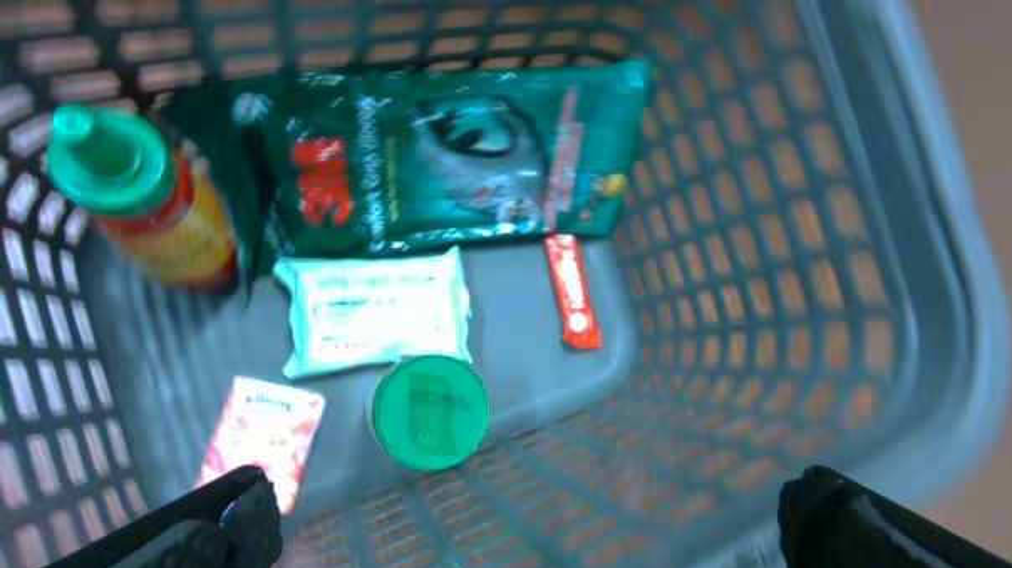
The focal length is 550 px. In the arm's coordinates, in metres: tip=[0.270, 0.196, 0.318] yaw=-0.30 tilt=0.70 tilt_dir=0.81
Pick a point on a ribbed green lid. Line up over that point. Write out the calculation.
Ribbed green lid: at (109, 158)
Going straight down, the gripper lands at: (396, 422)
Offset right in the image ≈ -0.117 m
Offset up in the image ≈ 0.100 m
Image right, in the arm's axes = (cos(yaw), sin(yaw)) = (cos(-0.30), sin(-0.30)) = (0.955, -0.296)
Image up, in the arm's axes = (-sin(yaw), cos(yaw)) = (0.296, 0.955)
Move = offset right × image right + offset up × image up = -0.117 × (0.955, -0.296) + 0.100 × (0.296, 0.955) = (-0.082, 0.130) m
New position = tip + move = (0.270, 0.196) + (-0.082, 0.130) = (0.188, 0.326) m
Length of the move = √((-0.082)² + 0.130²) = 0.154 m
Lined up before moving (within 0.02 m)? 0.154 ≥ 0.02, so no
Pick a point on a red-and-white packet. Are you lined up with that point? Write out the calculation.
Red-and-white packet: at (270, 419)
Going straight down, the gripper lands at: (396, 422)
Offset right in the image ≈ -0.069 m
Offset up in the image ≈ -0.003 m
Image right, in the arm's axes = (cos(yaw), sin(yaw)) = (cos(-0.30), sin(-0.30)) = (0.955, -0.296)
Image up, in the arm's axes = (-sin(yaw), cos(yaw)) = (0.296, 0.955)
Move = offset right × image right + offset up × image up = -0.069 × (0.955, -0.296) + (-0.003) × (0.296, 0.955) = (-0.067, 0.018) m
New position = tip + move = (0.270, 0.196) + (-0.067, 0.018) = (0.203, 0.214) m
Length of the move = √((-0.067)² + 0.018²) = 0.069 m
Lined up (within 0.02 m)? 0.069 ≥ 0.02, so no
